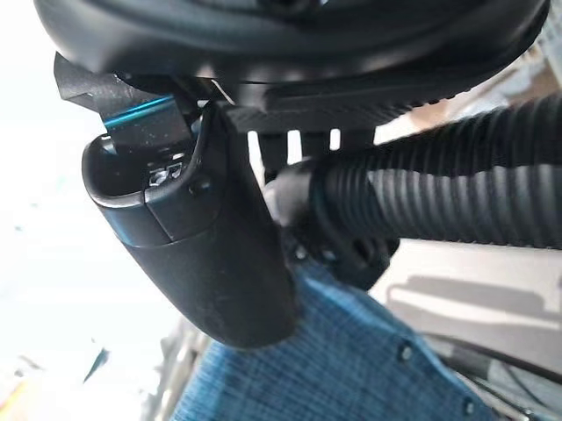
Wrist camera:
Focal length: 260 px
i need the depth for the point at column 353, row 168
Measure in centimeters. Leave out the unit.
Answer: 7.5
The point at column 356, row 71 is how far from the camera, in centimeters? Leave out the unit.
Answer: 5.0
Work out how far the point at column 322, row 265 is from the point at column 430, row 202. Measure in centimeters. Leave out the unit.
Answer: 4.3
how far the point at column 226, row 296 from the point at column 353, row 168
Measure in centimeters. Leave out the unit.
Answer: 5.1
